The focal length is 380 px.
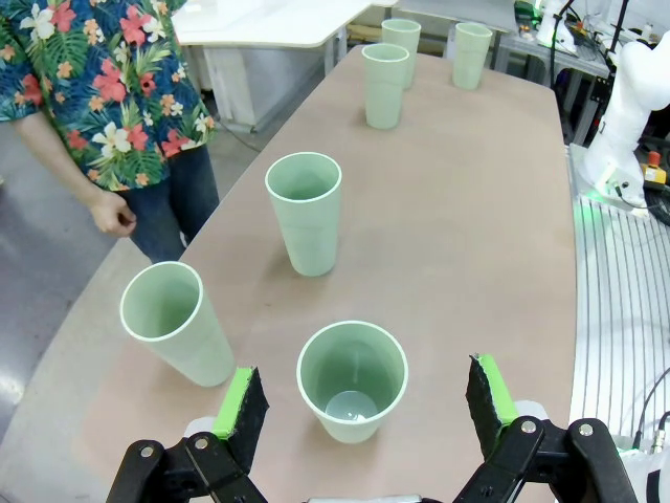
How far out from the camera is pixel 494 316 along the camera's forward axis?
0.491 meters

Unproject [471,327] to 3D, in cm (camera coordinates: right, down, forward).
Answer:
(18.2, 9.2, 48.4)

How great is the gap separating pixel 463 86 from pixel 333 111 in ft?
1.168

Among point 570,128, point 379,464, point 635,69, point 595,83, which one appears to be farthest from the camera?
point 570,128

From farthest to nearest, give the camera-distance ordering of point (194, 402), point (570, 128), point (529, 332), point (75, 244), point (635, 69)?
point (570, 128) > point (75, 244) > point (635, 69) > point (529, 332) > point (194, 402)

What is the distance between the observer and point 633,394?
524mm

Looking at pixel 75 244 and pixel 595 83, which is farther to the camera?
pixel 75 244

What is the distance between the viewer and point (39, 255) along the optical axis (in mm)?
1783

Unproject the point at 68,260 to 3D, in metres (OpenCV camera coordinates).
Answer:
(-1.491, 0.010, 1.753)

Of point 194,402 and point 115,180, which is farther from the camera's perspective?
point 115,180

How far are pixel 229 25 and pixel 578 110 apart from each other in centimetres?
220.5

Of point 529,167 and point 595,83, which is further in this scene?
point 595,83

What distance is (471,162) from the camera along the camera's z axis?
689mm

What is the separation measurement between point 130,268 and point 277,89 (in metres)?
1.548

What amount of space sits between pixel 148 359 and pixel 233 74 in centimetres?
208.0

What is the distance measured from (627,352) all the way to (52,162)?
1190mm

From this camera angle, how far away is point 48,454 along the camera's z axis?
1.128 metres

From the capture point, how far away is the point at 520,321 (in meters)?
0.484

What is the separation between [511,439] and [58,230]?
2.535 meters

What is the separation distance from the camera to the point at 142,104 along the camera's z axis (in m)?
0.650

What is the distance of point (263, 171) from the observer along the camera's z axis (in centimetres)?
68.7

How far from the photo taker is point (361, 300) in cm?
51.4

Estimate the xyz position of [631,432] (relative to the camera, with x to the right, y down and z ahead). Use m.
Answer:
(0.532, 0.312, 0.480)
